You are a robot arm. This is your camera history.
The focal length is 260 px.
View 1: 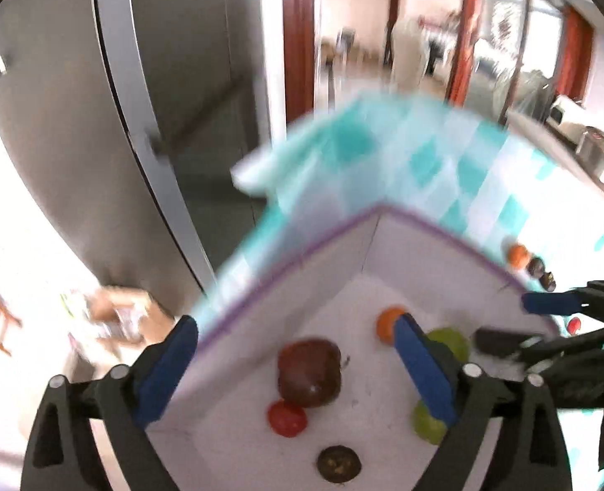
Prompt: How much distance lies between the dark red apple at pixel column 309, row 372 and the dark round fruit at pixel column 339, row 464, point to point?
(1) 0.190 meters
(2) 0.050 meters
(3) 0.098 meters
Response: 3

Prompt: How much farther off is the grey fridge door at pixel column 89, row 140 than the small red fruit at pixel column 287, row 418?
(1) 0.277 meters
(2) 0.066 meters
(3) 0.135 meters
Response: 3

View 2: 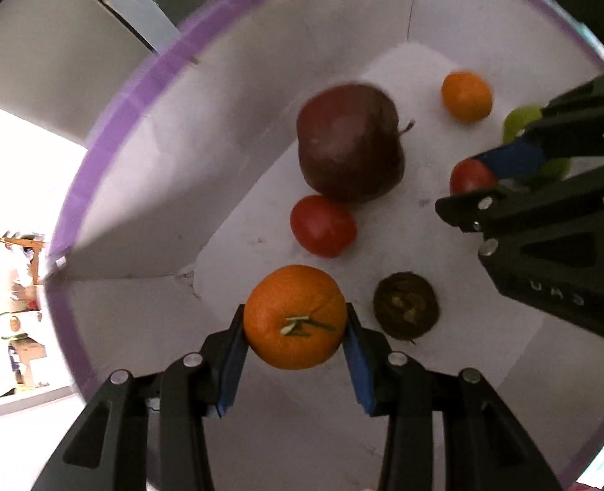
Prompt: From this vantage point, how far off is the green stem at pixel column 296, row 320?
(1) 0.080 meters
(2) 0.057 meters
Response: 1

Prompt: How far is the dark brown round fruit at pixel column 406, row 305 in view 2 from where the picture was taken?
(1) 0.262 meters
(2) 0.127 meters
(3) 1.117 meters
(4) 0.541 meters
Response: 2

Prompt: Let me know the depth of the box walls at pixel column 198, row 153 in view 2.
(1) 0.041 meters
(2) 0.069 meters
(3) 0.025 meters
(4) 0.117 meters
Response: 4

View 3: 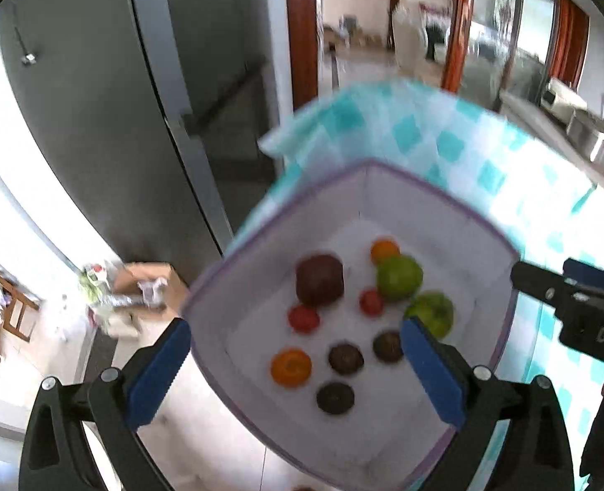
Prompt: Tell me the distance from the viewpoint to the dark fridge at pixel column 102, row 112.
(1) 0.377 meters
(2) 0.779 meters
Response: 1

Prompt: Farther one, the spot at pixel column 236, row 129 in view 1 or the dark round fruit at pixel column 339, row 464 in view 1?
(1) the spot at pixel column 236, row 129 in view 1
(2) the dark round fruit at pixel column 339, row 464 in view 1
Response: 1

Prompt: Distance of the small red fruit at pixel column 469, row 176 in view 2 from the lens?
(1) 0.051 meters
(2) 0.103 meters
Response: 2

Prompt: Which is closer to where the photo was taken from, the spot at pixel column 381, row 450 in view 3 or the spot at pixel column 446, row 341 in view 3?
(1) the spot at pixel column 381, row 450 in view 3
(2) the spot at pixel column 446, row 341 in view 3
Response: 1

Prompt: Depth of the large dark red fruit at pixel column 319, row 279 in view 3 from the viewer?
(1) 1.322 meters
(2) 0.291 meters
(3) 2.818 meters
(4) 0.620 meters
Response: 2

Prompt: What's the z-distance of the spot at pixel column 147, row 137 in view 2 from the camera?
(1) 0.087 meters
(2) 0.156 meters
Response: 1

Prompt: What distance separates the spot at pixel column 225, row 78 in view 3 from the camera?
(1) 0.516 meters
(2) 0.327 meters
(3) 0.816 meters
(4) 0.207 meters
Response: 1

